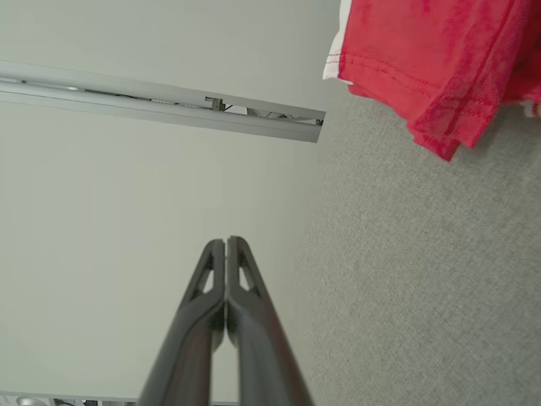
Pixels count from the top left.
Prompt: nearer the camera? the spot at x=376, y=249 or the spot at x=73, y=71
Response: The spot at x=376, y=249 is closer.

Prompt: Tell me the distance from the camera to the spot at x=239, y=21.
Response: Its depth is about 22.4 inches.

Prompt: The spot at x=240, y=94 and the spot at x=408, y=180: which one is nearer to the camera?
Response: It looks like the spot at x=408, y=180 is nearer.

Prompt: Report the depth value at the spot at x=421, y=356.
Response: Around 7.7 inches.

